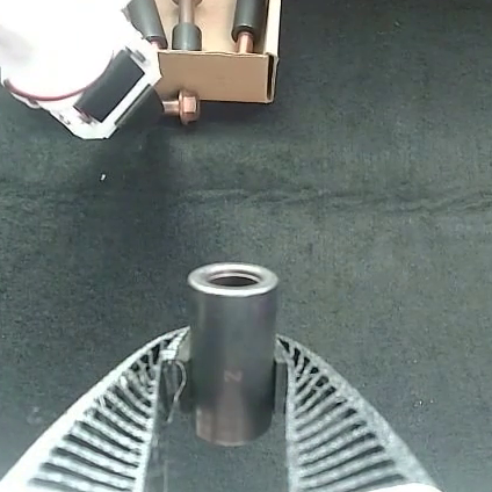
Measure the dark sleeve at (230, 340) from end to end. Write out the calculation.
Real span ~ 4.2 cm
Edges: (227, 445), (233, 263)
Span in the image = sqrt((233 - 227)**2 + (445 - 263)**2) = 182 px
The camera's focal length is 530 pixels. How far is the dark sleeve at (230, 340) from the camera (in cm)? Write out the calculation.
Distance from the camera = focal length * real span / span in the image = 530 * 4.2 / 182 = 12.2 cm
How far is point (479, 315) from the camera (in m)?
0.271
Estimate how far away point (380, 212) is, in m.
0.294
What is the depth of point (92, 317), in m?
0.279
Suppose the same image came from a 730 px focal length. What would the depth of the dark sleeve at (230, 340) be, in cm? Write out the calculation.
Distance from the camera = focal length * real span / span in the image = 730 * 4.2 / 182 = 16.8 cm
